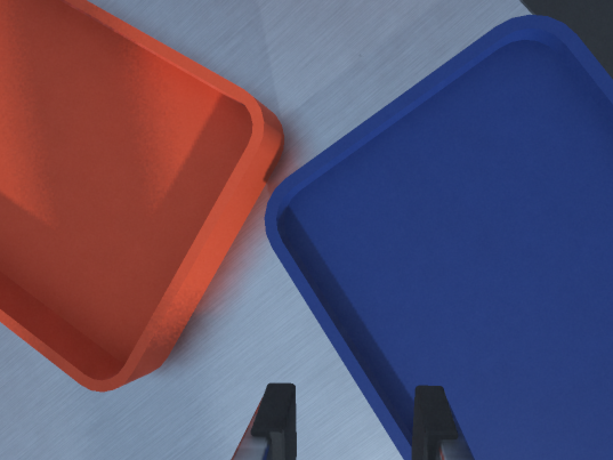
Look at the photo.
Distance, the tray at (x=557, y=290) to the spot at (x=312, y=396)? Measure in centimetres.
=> 11.2 centimeters.
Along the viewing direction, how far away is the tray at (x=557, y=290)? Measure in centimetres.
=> 15.1 centimeters.
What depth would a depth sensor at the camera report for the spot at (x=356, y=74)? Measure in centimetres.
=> 18.2 centimeters.
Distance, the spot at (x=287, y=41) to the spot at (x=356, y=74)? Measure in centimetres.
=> 3.7 centimeters.
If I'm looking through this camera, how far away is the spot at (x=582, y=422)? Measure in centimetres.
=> 14.7 centimeters.
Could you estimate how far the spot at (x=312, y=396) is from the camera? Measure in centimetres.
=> 18.4 centimeters.
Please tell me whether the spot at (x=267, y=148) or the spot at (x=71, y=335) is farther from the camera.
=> The spot at (x=71, y=335).
